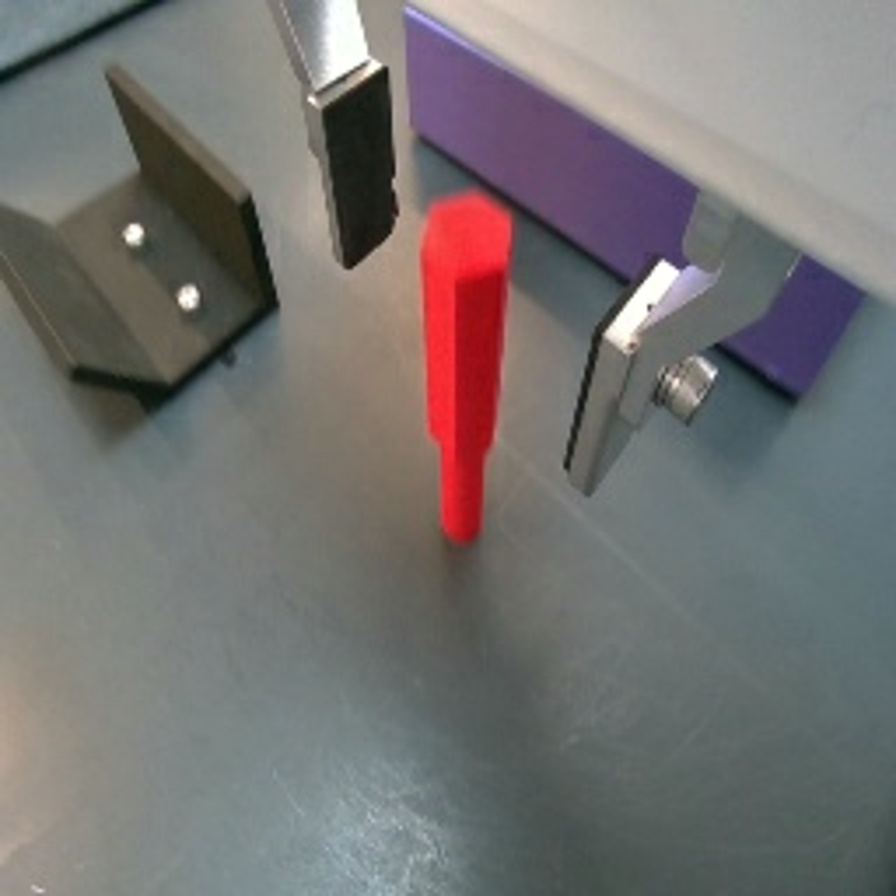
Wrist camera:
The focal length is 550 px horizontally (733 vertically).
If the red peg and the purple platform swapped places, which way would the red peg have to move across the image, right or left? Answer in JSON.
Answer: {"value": "right"}
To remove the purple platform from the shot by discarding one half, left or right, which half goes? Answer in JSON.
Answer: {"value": "right"}
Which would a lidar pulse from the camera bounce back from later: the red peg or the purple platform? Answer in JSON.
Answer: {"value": "the purple platform"}
